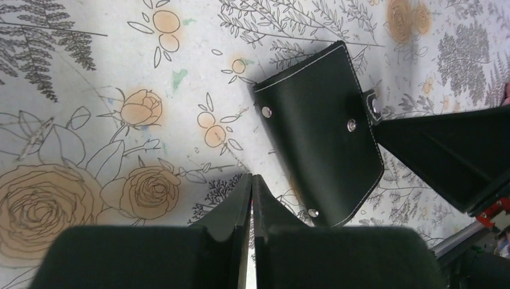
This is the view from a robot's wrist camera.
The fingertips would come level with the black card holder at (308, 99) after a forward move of 4 cm.
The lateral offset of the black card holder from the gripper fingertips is 3 cm to the right.
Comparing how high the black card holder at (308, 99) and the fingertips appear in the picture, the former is higher.
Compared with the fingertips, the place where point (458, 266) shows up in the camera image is lower.
